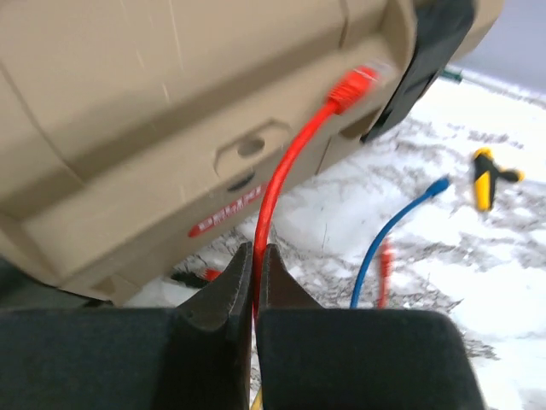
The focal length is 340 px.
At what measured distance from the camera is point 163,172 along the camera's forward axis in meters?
0.147

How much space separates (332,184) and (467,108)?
0.715 ft

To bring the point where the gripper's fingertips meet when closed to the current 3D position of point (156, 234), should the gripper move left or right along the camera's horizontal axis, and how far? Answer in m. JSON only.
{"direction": "left", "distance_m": 0.049}

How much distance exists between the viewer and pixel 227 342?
2.46 inches

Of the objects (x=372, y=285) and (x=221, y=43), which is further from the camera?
(x=372, y=285)

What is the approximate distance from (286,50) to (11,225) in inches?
5.20

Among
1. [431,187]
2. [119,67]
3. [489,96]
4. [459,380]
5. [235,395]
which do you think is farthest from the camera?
[489,96]

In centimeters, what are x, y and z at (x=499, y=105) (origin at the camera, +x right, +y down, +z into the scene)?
(28.9, -13.4, 42.7)

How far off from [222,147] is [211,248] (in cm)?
18.6

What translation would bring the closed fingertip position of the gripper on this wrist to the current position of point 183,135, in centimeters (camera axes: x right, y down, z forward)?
(-3.5, -5.2, 0.2)

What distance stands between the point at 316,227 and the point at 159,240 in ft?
0.666

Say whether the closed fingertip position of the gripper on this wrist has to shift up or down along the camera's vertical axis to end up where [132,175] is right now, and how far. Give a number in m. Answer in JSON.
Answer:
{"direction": "up", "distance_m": 0.033}

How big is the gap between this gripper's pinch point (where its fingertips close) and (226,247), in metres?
0.183

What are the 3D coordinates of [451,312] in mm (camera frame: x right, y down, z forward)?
(169, 99, 319)

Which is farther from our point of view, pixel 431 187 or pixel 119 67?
pixel 431 187

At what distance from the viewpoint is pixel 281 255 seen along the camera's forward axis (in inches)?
12.90

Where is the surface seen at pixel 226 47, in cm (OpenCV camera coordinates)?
(-2.1, -6.8, 14.0)

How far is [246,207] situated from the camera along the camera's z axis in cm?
29.3

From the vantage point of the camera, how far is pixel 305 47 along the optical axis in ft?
0.529

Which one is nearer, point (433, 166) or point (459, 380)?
point (459, 380)

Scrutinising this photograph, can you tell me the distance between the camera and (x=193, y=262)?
31.8 cm

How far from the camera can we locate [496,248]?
348 millimetres

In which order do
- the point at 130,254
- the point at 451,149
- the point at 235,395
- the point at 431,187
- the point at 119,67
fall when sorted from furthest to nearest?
the point at 451,149 → the point at 431,187 → the point at 130,254 → the point at 119,67 → the point at 235,395

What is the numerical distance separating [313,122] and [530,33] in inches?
16.06

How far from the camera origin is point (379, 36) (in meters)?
0.184

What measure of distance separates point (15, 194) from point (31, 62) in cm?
5.1

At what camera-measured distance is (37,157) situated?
117 mm
